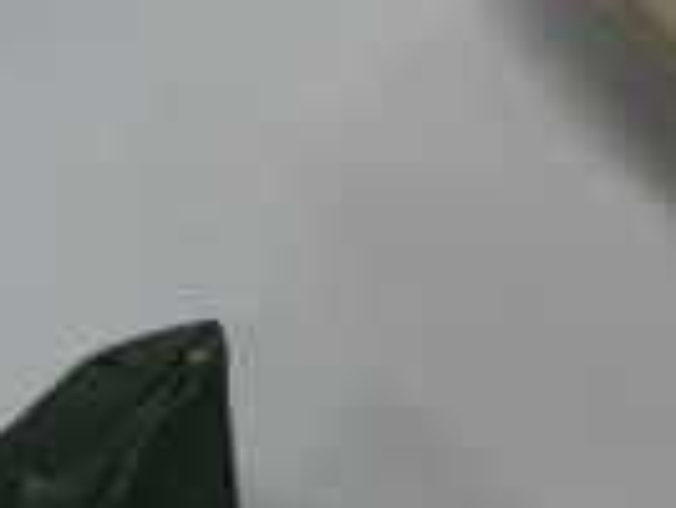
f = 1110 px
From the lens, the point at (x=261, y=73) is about 15 centimetres away.
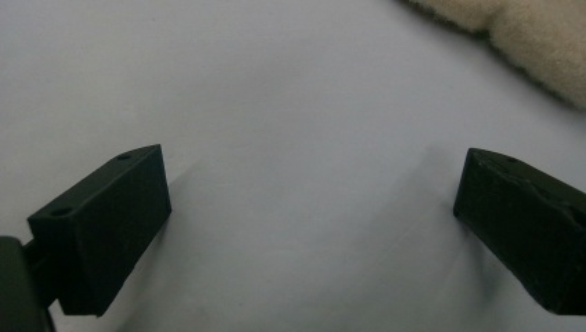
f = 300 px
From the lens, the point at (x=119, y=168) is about 7 centimetres away.
